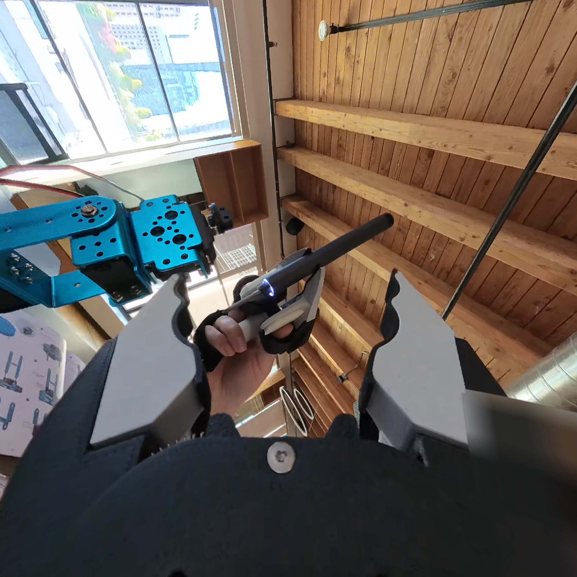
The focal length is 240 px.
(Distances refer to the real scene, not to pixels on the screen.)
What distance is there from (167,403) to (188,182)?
3.20 metres

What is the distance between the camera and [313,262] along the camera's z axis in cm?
20.5

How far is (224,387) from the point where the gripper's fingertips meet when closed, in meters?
0.16

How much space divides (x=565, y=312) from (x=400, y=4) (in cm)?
244.0

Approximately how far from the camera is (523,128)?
4.701 feet

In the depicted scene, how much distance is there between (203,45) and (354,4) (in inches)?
63.94

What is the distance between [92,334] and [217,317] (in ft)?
13.44

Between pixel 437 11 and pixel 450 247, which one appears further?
pixel 450 247

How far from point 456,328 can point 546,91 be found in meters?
1.58

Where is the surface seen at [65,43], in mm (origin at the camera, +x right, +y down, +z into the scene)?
(-2012, -2213, 2186)

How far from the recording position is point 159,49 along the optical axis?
2.49 meters

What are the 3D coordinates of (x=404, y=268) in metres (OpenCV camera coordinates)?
(1.172, -0.203, 2.456)

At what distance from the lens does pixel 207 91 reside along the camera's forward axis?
2.87 metres

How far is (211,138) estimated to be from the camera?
10.366ft

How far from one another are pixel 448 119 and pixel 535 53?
457mm

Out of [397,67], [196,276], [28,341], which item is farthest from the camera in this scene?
[196,276]

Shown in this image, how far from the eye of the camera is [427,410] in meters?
0.06

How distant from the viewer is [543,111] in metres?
1.36

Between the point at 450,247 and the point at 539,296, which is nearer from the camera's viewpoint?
the point at 539,296

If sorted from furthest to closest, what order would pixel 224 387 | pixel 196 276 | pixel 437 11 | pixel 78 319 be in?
pixel 196 276 > pixel 78 319 > pixel 437 11 > pixel 224 387

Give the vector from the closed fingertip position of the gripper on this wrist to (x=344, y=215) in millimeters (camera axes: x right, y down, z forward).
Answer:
(725, -933, 2993)

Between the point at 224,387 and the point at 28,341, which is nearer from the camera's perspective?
the point at 224,387

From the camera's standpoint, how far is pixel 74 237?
124 millimetres

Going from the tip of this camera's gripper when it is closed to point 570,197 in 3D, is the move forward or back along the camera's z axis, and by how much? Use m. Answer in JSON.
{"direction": "forward", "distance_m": 1.251}

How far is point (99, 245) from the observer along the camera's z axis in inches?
4.97

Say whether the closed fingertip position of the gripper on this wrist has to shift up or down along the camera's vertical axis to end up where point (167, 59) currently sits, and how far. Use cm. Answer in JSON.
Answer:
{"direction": "up", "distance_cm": 240.9}

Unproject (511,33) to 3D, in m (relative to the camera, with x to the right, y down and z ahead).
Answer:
(1.245, -1.421, 1.349)
